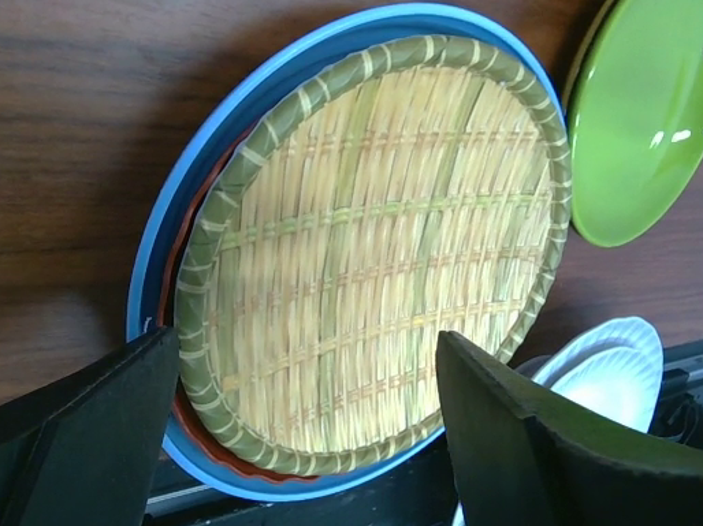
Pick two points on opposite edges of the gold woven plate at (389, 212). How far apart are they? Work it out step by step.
True size ≈ 16.7 cm
Opposite edges: (202, 418), (541, 86)
Apparent size = √((541 − 202)² + (418 − 86)²) = 474 px
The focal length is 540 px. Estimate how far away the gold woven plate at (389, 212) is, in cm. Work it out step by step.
Distance = focal length × true size / apparent size = 540 × 16.7 / 474 = 19.0 cm
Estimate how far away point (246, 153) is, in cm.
14.6
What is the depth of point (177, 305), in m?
0.154
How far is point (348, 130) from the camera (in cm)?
16.8
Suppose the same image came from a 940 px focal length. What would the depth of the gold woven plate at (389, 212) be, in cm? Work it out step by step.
Distance = focal length × true size / apparent size = 940 × 16.7 / 474 = 33.1 cm
